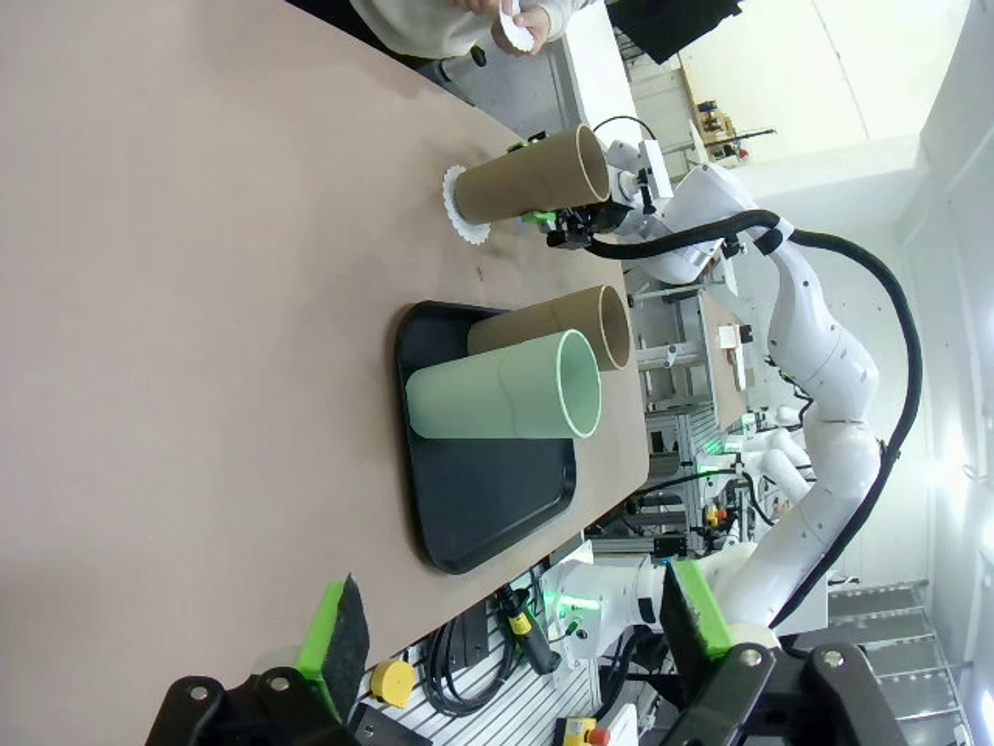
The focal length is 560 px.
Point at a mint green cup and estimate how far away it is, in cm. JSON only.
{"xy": [533, 389], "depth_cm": 42.0}
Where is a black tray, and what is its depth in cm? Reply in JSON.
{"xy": [482, 493], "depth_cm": 58.4}
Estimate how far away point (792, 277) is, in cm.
59.2
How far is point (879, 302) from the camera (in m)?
4.209
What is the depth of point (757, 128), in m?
4.307
